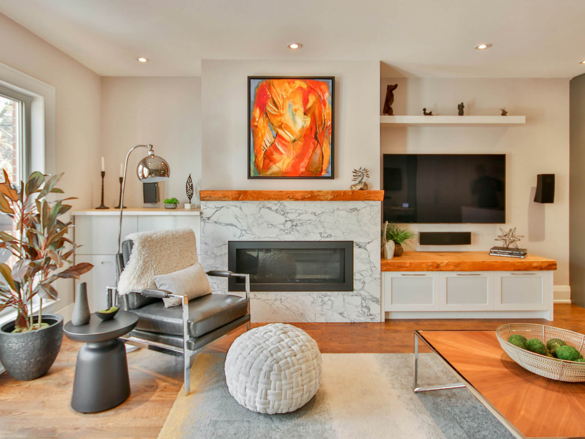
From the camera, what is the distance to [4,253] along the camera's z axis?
2684 millimetres

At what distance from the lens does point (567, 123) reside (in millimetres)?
4113

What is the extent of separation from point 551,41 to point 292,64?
2.22m

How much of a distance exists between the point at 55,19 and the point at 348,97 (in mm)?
2470

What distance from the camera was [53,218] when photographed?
244 centimetres

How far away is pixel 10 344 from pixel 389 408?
235 cm

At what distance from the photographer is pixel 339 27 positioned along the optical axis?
279cm

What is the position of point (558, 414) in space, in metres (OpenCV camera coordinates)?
(1.03, 0.75, 1.41)

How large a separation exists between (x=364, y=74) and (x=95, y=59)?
259cm

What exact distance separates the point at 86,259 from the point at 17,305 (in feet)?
3.54

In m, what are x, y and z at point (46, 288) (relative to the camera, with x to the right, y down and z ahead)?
(-1.61, 0.45, 2.36)

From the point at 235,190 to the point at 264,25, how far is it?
1444mm

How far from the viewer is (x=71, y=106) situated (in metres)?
3.40

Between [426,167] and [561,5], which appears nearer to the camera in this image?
[561,5]

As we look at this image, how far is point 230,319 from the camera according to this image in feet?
8.41

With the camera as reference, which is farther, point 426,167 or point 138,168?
point 426,167

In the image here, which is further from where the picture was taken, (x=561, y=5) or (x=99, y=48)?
(x=99, y=48)

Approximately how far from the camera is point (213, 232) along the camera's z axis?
11.6 ft

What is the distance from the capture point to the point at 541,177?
398 centimetres

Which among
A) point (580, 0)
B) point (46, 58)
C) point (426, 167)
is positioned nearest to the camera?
point (580, 0)

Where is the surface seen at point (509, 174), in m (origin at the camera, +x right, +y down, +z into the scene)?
(2.46, -0.52, 4.13)

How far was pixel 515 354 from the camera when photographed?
171cm

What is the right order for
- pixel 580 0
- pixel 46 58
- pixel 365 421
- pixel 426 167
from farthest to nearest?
pixel 426 167 > pixel 46 58 > pixel 580 0 > pixel 365 421
